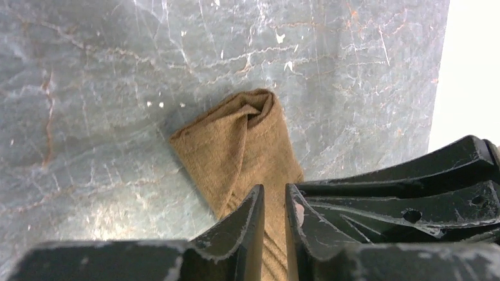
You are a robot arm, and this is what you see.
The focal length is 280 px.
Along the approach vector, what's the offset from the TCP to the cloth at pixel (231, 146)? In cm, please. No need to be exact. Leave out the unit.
4
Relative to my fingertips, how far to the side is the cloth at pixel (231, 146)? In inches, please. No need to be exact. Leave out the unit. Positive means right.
-1
